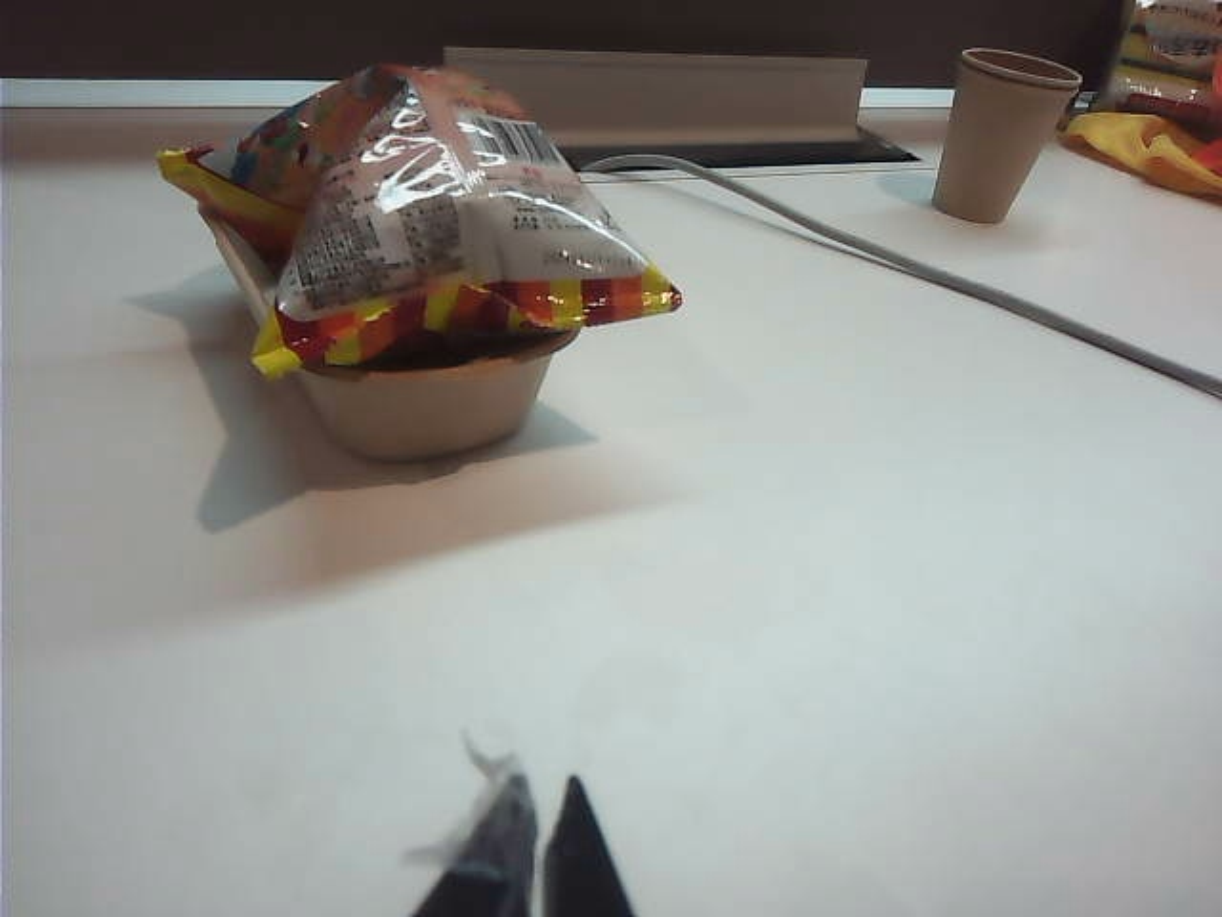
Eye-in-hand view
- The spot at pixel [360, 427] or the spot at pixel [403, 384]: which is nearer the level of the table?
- the spot at pixel [360, 427]
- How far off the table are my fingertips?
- 11.8 centimetres
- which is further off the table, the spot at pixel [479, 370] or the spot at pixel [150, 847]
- the spot at pixel [479, 370]
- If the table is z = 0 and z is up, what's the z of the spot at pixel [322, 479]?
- 0.0 centimetres
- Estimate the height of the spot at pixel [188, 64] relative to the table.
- 3.3 centimetres
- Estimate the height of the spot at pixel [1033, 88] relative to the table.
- 9.3 centimetres
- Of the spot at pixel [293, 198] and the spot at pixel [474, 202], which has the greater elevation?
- the spot at pixel [474, 202]
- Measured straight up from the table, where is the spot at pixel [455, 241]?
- 8.9 centimetres
